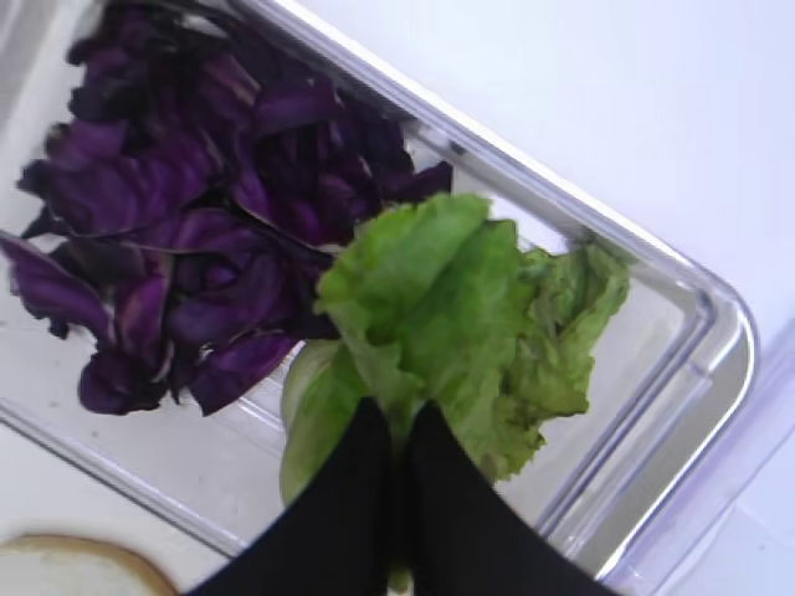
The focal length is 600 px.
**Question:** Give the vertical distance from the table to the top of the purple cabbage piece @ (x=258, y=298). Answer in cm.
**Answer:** Its top is 1.8 centimeters up.

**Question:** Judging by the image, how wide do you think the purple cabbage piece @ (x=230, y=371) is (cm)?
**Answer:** That'd be about 1.6 centimeters.

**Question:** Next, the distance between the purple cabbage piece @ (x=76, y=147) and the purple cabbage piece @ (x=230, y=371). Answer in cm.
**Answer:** Estimated: 8.4 centimeters.

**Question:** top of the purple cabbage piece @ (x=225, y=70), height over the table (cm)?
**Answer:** It reaches 2.3 centimeters.

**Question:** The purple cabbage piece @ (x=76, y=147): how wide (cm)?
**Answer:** Approximately 1.3 centimeters.

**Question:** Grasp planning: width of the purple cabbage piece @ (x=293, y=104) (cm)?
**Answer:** roughly 1.3 centimeters

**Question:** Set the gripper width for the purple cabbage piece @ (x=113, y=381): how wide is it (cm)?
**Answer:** My estimate is 1.8 centimeters.

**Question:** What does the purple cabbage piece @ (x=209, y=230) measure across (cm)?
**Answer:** It's about 1.3 centimeters across.

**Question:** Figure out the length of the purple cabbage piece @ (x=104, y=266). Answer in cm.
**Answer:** Maybe 2.7 centimeters.

